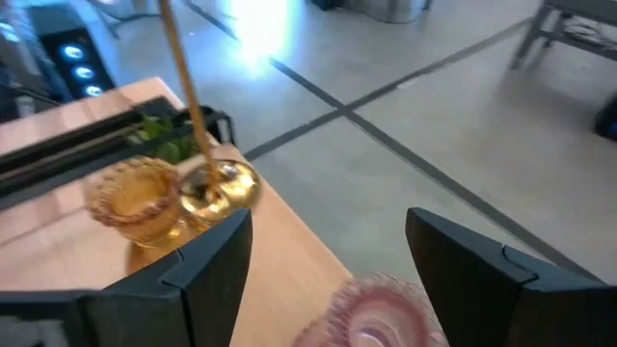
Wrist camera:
The distance from the fingertips to the small green plant is 285 mm.
The distance separating the brass stick from the fingertips is 123 mm.
From the hand's current position, the scalloped cup located at x=133, y=200 is to the left.
